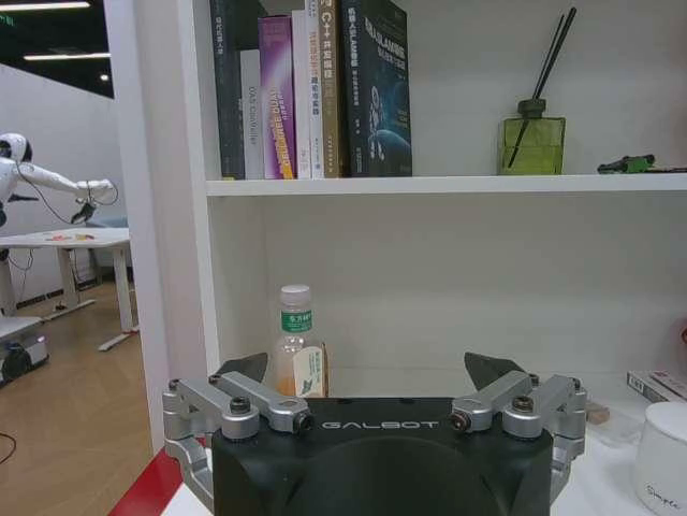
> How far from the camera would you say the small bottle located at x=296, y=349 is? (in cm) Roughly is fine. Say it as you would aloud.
fifty-five centimetres
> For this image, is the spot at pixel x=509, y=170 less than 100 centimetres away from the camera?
yep
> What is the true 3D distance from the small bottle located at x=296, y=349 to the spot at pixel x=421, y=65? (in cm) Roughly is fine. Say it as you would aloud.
forty-nine centimetres
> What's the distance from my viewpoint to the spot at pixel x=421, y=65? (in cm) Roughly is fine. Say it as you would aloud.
sixty-eight centimetres
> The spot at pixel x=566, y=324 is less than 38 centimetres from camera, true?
nope
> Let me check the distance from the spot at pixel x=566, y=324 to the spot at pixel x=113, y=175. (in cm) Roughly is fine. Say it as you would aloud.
five hundred five centimetres
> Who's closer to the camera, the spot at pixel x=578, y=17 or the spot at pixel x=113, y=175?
the spot at pixel x=578, y=17
